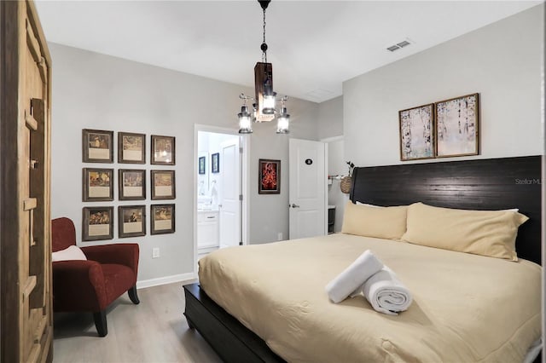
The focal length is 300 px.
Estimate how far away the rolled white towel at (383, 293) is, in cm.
131.6
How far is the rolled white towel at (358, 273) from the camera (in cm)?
144.9
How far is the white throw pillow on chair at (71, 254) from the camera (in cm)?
265.0
